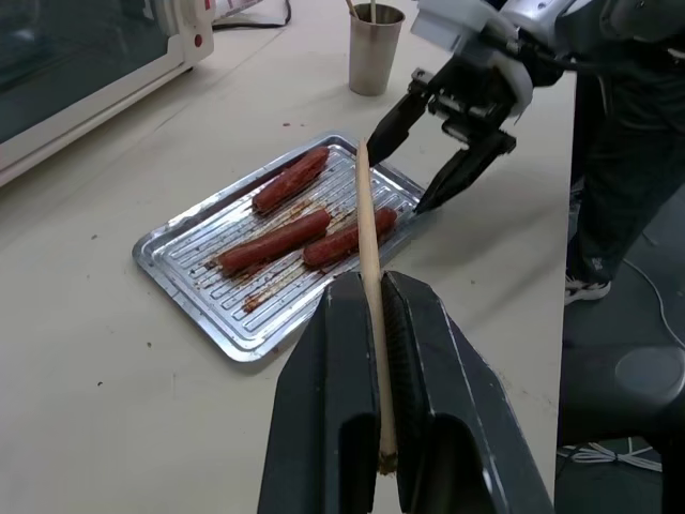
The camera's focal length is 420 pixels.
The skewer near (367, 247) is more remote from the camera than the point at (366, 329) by 41 mm.
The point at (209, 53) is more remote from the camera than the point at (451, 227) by 130 mm.
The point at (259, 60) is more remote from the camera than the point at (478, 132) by 220 mm.
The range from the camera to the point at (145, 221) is 339 mm.
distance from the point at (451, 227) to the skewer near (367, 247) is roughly 252 mm
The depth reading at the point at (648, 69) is 289 mm.
